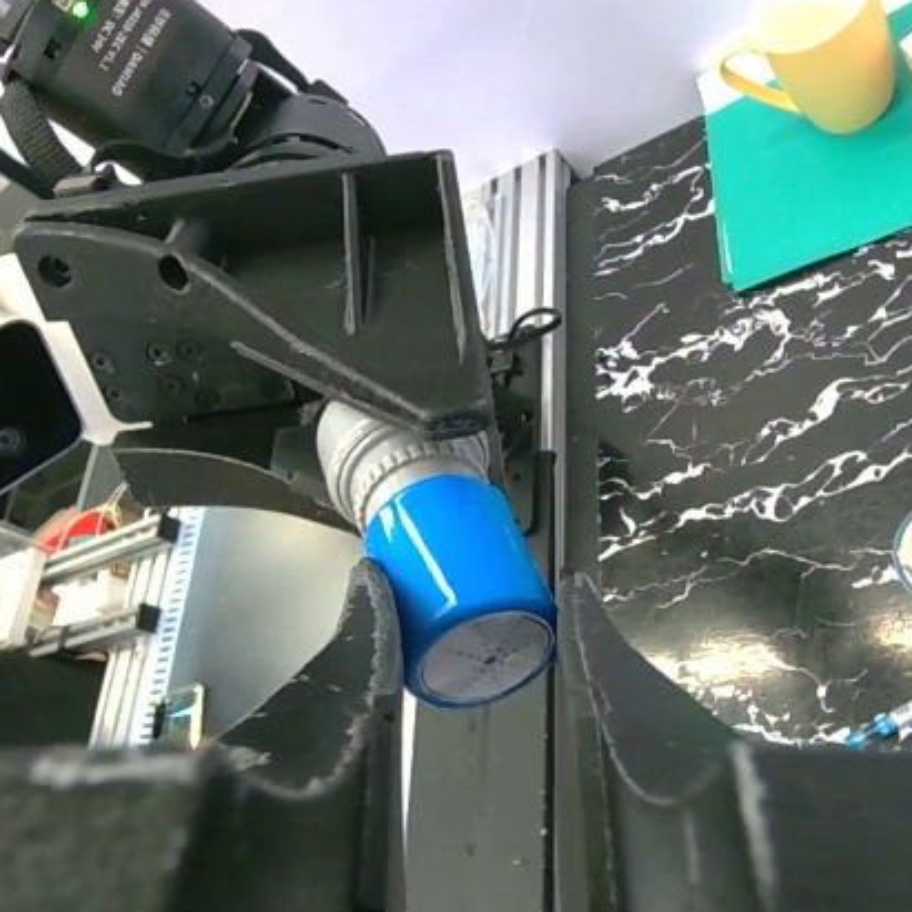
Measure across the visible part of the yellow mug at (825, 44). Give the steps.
True size ~ 10.9 cm
Edge pixels: (756, 12), (895, 77)
Size in the image = sqrt((895 - 756)**2 + (77 - 12)**2) = 153 px
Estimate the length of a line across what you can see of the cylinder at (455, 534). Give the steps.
True size ~ 2.4 cm
Edge pixels: (379, 565), (511, 512)
Size in the image = sqrt((511 - 379)**2 + (565 - 512)**2) = 142 px
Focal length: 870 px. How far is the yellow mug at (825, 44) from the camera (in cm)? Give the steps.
Depth = focal length * true size / size in the image = 870 * 10.9 / 153 = 62.0 cm
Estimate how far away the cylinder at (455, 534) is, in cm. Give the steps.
Depth = focal length * true size / size in the image = 870 * 2.4 / 142 = 14.7 cm
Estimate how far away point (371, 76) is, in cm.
79.5
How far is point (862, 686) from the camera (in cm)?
49.5
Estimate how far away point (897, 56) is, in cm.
63.8
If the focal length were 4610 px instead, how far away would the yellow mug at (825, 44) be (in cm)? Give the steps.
Depth = focal length * true size / size in the image = 4610 * 10.9 / 153 = 328.4 cm
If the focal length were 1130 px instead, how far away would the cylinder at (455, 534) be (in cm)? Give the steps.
Depth = focal length * true size / size in the image = 1130 * 2.4 / 142 = 19.1 cm
